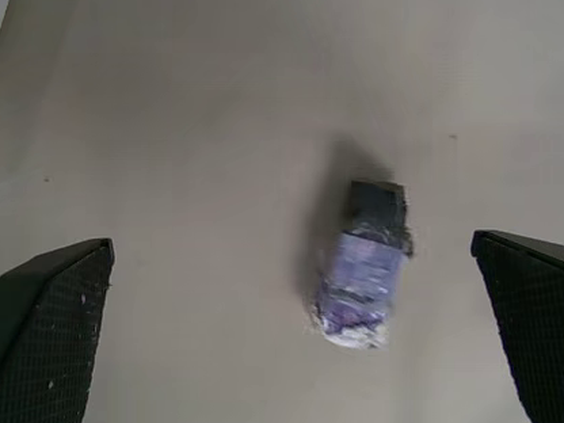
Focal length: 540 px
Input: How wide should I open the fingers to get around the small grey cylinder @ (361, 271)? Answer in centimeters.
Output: 1.8 cm
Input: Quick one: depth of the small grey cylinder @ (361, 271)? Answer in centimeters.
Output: 13.7 cm
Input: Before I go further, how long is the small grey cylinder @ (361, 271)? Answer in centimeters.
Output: 4.5 cm
